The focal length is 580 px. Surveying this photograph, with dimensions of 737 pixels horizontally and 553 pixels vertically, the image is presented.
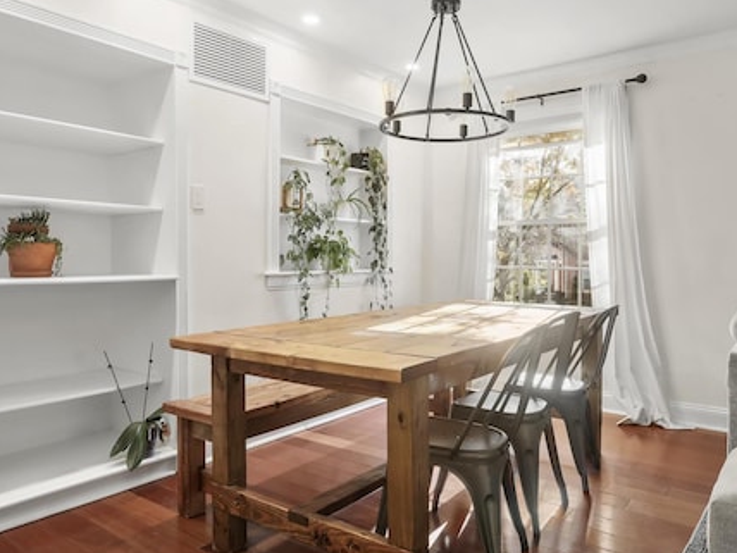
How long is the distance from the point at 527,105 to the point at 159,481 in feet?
12.0

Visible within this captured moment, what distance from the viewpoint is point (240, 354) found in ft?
6.58

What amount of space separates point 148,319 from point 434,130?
3.05 metres

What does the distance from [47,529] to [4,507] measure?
19 centimetres

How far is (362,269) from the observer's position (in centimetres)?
456

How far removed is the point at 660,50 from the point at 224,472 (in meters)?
3.82

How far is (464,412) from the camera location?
242 cm

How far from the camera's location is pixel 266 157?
3.62 metres

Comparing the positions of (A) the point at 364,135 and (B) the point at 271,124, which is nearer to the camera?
(B) the point at 271,124

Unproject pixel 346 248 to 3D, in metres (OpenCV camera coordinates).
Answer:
(-0.14, -0.19, 3.97)

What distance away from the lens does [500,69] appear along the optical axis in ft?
14.8

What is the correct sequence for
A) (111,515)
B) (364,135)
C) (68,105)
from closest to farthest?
(111,515), (68,105), (364,135)

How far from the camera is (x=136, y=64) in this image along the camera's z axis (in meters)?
3.06

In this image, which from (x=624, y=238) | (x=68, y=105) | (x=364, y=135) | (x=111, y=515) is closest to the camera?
(x=111, y=515)

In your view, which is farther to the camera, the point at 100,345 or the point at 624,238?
the point at 624,238

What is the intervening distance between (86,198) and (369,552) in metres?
2.46

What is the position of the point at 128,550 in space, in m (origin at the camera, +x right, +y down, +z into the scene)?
(-0.91, 1.04, 2.25)

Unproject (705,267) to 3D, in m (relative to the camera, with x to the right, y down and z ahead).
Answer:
(2.24, -0.06, 3.81)

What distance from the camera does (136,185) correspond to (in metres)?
3.26

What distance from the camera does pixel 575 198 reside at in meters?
4.46

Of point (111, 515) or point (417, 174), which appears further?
point (417, 174)

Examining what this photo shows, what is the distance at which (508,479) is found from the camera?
2.17m

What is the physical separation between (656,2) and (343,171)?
2242 millimetres
